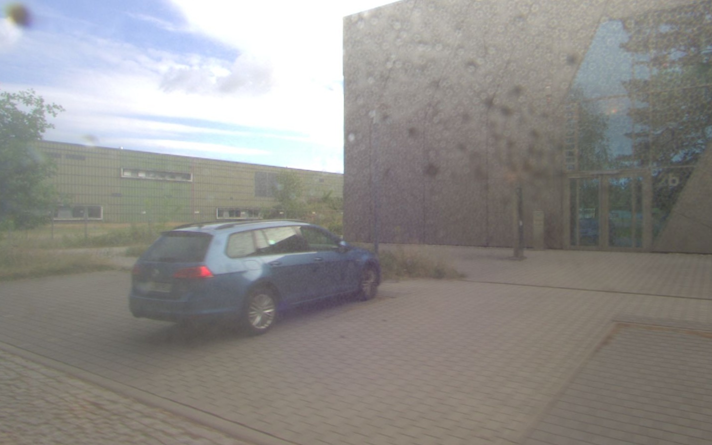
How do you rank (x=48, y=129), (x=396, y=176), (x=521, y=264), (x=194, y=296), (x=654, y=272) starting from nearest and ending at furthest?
(x=194, y=296) < (x=654, y=272) < (x=521, y=264) < (x=48, y=129) < (x=396, y=176)

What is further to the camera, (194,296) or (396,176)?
(396,176)

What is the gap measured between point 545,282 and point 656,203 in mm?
7356

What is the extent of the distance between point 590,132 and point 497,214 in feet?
88.8

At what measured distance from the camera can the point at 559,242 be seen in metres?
16.6

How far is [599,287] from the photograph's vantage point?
935 cm

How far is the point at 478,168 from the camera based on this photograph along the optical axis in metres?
18.4

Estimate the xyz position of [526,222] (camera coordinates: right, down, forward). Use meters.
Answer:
(6.14, 0.00, 17.24)

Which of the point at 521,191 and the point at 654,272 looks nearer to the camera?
the point at 654,272

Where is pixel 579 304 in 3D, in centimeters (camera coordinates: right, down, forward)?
(367, 129, 781)

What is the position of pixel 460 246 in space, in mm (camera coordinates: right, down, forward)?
(4075, 883, 18769)

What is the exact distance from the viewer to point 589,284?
9.73 m

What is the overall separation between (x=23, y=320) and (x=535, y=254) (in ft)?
43.1

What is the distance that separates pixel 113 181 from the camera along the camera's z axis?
68.7 meters

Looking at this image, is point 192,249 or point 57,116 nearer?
point 192,249

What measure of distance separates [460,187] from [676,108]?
80.8 ft

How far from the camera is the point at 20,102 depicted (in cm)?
1502

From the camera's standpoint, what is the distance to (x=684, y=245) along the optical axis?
1426cm

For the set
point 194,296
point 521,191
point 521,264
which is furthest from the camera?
point 521,191

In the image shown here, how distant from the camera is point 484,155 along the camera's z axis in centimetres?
1821

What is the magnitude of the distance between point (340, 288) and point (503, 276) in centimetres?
471

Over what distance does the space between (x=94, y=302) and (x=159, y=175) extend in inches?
2719

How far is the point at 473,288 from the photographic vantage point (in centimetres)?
961
